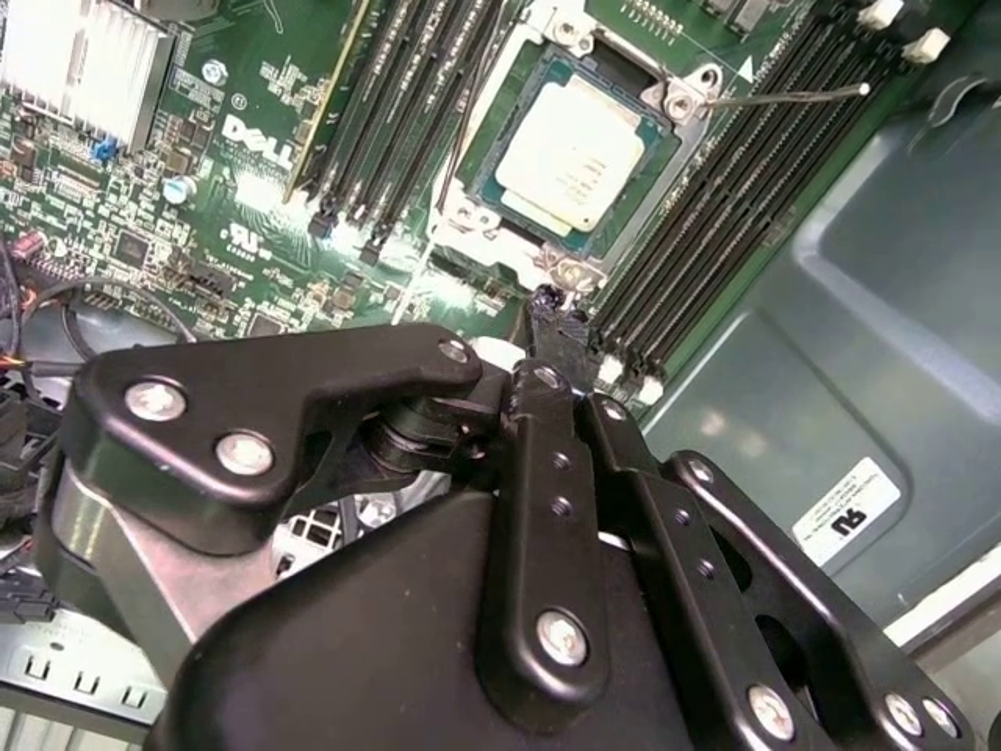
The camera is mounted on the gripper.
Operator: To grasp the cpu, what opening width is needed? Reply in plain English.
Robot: Around 1.7 inches, I'd say.
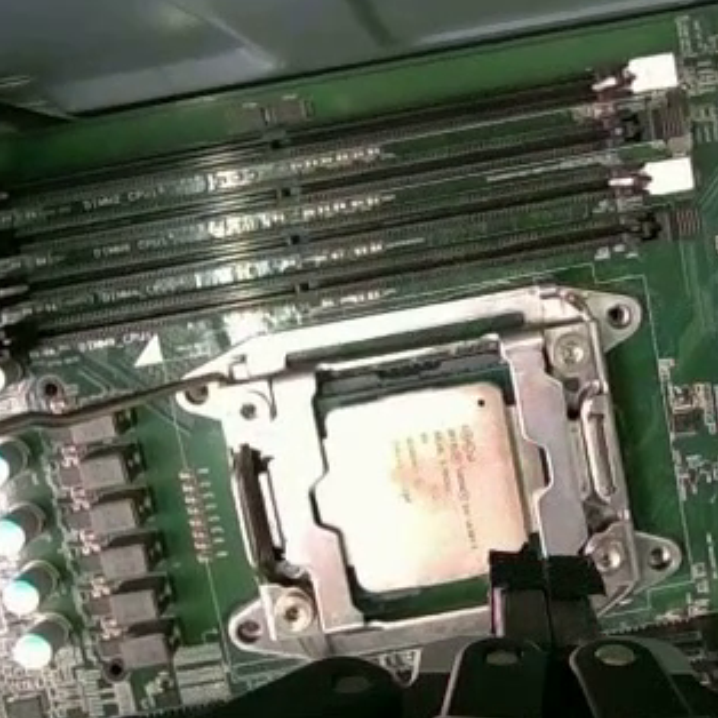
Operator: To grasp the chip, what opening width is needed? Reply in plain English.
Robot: Around 1.7 inches, I'd say.
